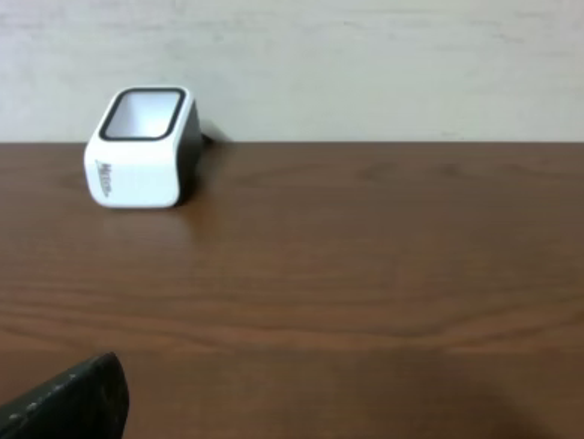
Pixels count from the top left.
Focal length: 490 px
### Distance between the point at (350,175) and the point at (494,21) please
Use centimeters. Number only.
22.8

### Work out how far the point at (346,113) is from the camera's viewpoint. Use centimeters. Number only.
57.9

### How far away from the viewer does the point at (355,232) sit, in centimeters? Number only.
42.6

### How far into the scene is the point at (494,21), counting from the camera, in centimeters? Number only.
49.8

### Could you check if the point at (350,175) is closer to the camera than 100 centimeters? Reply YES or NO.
YES

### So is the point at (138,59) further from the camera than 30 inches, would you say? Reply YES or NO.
NO

